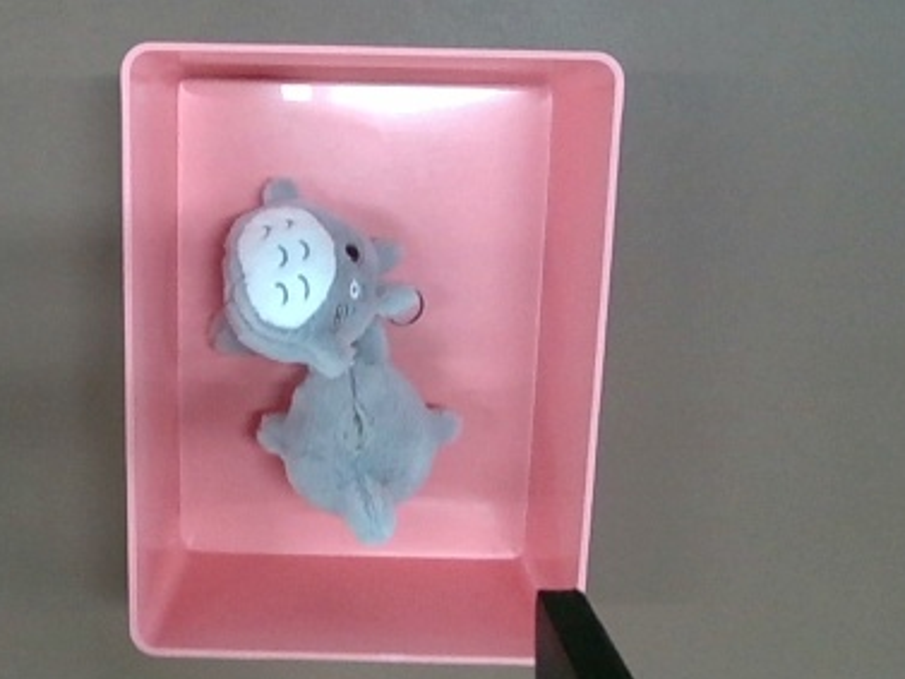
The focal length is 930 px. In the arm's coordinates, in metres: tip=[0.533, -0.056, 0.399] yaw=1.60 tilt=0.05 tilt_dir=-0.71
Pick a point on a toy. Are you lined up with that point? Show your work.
Toy: pixel (325, 353)
Going straight down, the gripper lands at: (318, 287)
Error right in the picture: about 0.003 m
Error up in the picture: about -0.037 m
Picture right, in the arm's axes = (cos(yaw), sin(yaw)) = (cos(1.60), sin(1.60)) = (-0.029, 1.000)
Picture up, in the arm's axes = (-sin(yaw), cos(yaw)) = (-1.000, -0.029)
Move = error right * picture right + error up * picture up = 0.003 * (-0.029, 1.000) + (-0.037) * (-1.000, -0.029) = (0.037, 0.004) m
New position = tip + move = (0.533, -0.056) + (0.037, 0.004) = (0.570, -0.052) m
Distance to move = sqrt(0.037^2 + 0.004^2) = 0.037 m
Lined up (within 0.02 m)? 0.037 >= 0.02, so no
